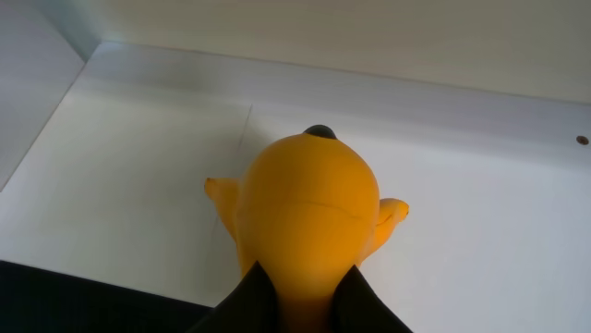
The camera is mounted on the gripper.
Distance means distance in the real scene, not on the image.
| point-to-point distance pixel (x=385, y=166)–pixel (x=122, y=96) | 215 millimetres |
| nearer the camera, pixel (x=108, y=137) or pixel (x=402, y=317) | pixel (x=402, y=317) |
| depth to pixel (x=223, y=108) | 236 millimetres |
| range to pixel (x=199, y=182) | 208 millimetres |
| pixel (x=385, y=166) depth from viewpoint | 210 millimetres |
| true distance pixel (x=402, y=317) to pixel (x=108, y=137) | 236 millimetres |
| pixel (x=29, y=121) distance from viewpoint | 222 millimetres |
